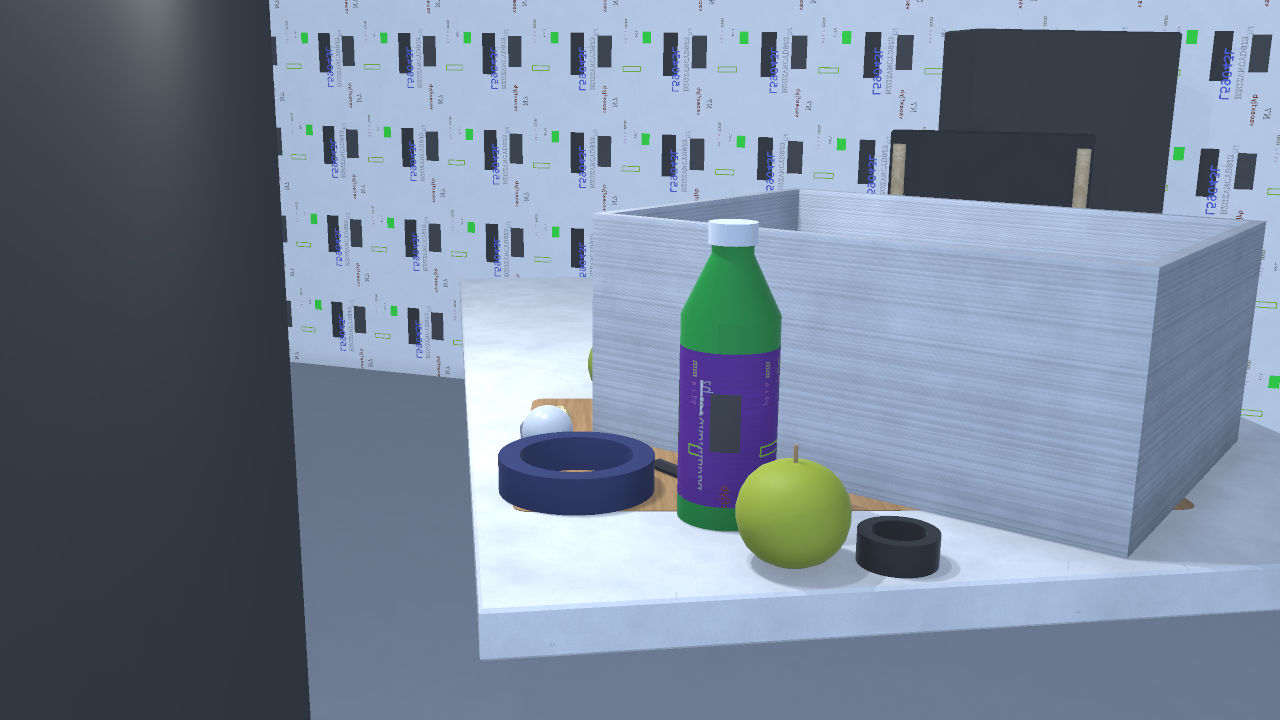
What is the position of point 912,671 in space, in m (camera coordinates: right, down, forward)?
(0.451, 0.516, 1.965)

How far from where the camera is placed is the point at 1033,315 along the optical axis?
0.695m

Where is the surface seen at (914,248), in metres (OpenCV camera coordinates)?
(0.169, -0.069, 0.733)

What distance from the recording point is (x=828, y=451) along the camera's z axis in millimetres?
795

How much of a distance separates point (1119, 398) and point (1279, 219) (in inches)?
106.26

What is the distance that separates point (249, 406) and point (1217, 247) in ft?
3.199

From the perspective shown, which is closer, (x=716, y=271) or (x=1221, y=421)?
(x=716, y=271)

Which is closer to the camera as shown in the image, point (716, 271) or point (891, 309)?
point (716, 271)

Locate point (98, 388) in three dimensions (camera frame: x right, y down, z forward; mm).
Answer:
(-345, 18, 755)

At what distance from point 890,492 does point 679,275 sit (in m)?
0.212

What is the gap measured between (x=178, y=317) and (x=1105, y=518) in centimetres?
72.4

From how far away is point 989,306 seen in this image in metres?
0.710

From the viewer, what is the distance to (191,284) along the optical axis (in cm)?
103.1

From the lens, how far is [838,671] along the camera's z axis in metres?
1.963

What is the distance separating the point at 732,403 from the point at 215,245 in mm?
650

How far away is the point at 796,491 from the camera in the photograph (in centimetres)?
64.2

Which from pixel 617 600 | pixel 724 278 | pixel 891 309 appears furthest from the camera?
pixel 891 309

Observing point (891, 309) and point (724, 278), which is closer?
point (724, 278)

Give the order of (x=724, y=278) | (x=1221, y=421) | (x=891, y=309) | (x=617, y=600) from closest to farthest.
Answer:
1. (x=617, y=600)
2. (x=724, y=278)
3. (x=891, y=309)
4. (x=1221, y=421)

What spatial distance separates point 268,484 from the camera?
142.2cm

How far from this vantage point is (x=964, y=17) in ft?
10.259

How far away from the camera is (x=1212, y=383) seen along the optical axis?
2.657 feet

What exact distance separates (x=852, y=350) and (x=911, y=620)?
0.627 feet
